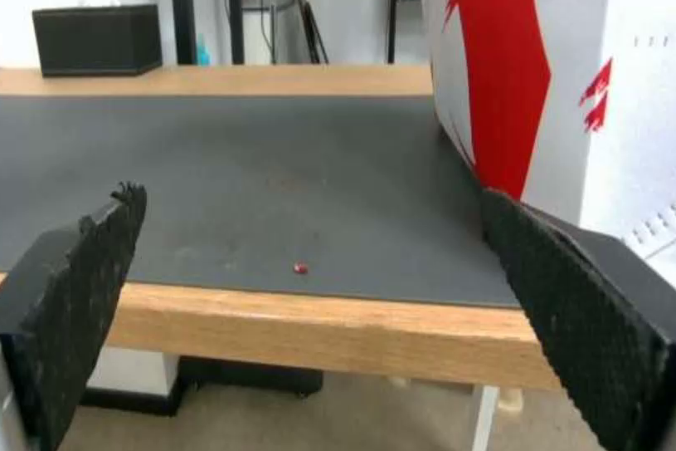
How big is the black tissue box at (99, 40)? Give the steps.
Physical span ~ 22.8 cm
Edges: (38, 44), (160, 38)
Span in pixels = sqrt((160 - 38)**2 + (44 - 38)**2) = 122 px
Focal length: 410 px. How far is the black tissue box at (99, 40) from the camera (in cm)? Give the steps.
Depth = focal length * physical span / span in pixels = 410 * 22.8 / 122 = 76.6 cm
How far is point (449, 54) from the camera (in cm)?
26.6
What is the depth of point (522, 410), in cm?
112.0
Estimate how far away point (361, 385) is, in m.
1.238
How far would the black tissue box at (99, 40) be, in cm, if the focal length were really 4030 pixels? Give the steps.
Depth = focal length * physical span / span in pixels = 4030 * 22.8 / 122 = 753.1 cm
